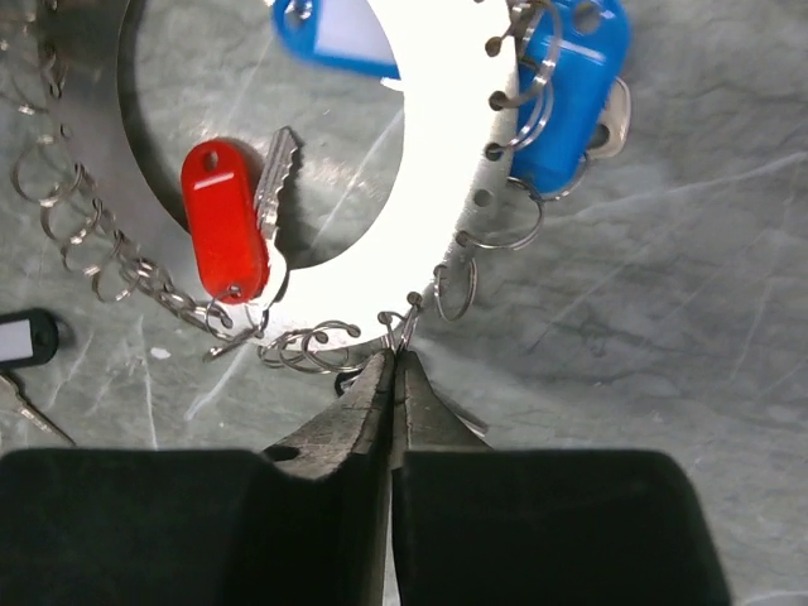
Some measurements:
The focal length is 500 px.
Actual length of the red-tagged key near x=225, y=236, please. [millimeters] Tell me briefly.
Roughly 48 mm at its longest.

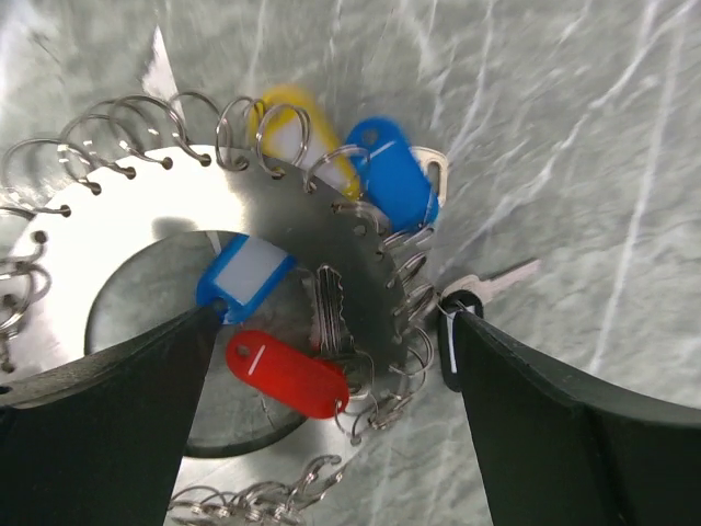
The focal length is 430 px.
Actual length of the red-headed key near x=308, y=384, please. [millimeters] Tell me briefly.
Roughly 48 mm at its longest.

